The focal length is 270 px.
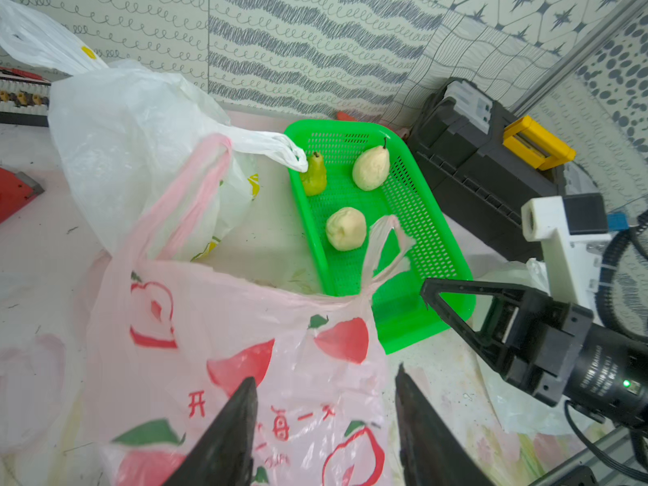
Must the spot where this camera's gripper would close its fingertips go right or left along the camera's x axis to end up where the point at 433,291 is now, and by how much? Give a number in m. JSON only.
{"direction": "right", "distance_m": 0.096}

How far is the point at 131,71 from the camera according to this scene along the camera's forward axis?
10.28 inches

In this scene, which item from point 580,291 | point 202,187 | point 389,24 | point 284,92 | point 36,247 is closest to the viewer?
point 580,291

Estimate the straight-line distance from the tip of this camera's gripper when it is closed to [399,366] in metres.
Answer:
0.400

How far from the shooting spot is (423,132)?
0.538 m

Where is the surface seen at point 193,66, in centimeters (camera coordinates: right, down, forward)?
(-23.9, -30.4, 49.6)

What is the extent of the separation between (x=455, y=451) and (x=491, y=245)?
2.287 ft

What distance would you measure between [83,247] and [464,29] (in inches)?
29.34

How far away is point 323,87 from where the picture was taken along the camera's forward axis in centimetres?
58.7

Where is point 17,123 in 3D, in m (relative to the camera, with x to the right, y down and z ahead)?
(-0.438, -0.160, 0.390)

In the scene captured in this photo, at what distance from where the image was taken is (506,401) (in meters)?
0.460

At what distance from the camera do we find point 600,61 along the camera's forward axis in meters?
0.606

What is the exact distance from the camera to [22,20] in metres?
0.216

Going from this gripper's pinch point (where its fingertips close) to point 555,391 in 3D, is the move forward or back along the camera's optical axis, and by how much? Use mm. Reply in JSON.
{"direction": "forward", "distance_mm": 81}

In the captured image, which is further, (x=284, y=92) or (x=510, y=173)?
(x=284, y=92)

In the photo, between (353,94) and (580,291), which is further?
(353,94)

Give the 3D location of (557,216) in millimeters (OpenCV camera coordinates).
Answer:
(184, -20, 211)

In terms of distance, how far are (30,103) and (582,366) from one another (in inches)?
27.25

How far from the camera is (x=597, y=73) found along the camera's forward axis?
2.008 ft

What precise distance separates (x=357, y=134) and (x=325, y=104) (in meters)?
0.152

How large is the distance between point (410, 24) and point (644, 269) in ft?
2.203

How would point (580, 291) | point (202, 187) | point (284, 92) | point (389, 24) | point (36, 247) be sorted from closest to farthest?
point (580, 291)
point (202, 187)
point (36, 247)
point (389, 24)
point (284, 92)

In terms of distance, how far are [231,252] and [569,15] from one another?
0.815 m

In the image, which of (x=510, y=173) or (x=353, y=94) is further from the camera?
(x=353, y=94)

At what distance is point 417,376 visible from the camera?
453mm

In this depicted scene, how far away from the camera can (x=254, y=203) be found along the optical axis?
48.0 cm

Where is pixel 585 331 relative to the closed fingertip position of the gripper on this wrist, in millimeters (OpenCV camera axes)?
(174, 7, 85)
